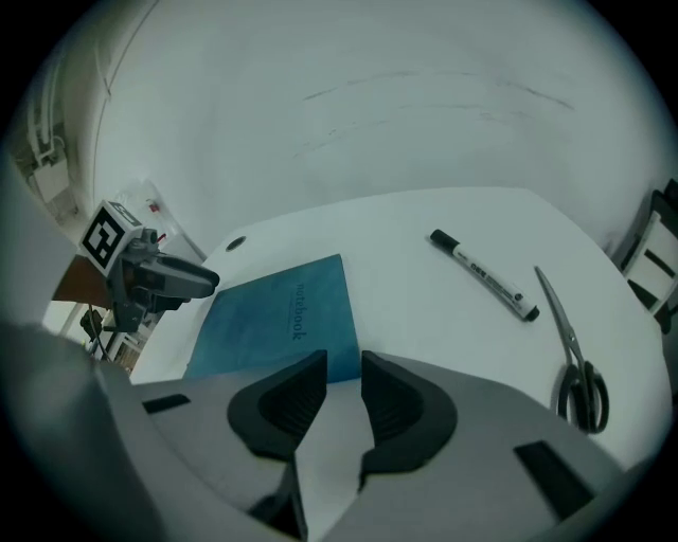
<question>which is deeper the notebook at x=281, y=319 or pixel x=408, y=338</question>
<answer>The notebook at x=281, y=319</answer>
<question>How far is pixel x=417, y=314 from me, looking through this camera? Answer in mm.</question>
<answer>135 mm</answer>
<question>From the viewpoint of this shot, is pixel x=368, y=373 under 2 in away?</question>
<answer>Nope</answer>
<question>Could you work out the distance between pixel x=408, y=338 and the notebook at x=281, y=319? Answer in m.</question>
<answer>0.120 m</answer>
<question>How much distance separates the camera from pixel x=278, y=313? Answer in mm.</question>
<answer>155 mm</answer>
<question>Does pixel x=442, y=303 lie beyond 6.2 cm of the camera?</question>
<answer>Yep</answer>
